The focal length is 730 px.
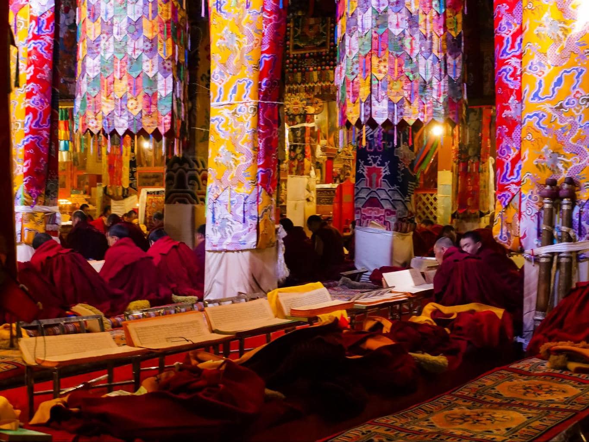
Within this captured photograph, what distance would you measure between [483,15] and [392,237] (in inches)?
173

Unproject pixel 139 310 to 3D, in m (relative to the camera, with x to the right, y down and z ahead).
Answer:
(-1.36, 0.79, 6.34)

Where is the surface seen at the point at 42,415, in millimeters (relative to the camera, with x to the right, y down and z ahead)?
(-1148, 886, 3307)

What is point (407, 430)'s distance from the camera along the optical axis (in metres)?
3.30

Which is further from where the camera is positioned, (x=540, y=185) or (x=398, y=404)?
(x=540, y=185)

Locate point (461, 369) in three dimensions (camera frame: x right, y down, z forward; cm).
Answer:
(106, 94, 461)

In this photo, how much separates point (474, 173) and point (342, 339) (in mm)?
8318

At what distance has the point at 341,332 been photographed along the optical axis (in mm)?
4434

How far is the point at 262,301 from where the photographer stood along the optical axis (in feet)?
16.8

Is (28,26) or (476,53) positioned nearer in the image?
(28,26)

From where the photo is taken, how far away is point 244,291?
22.5 feet

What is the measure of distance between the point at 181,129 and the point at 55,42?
1.65m

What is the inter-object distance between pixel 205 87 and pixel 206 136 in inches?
23.9

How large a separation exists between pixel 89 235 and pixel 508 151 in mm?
5572

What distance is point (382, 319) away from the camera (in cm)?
509

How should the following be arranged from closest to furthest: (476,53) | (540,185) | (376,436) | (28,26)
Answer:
(376,436) → (540,185) → (28,26) → (476,53)

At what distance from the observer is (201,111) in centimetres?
908

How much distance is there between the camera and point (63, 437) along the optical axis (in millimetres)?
3074

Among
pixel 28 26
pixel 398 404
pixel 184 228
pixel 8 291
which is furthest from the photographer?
pixel 184 228

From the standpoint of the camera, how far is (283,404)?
343 centimetres

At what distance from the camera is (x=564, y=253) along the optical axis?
4895 millimetres

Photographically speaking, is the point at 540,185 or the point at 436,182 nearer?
the point at 540,185

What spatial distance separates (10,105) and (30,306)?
72cm
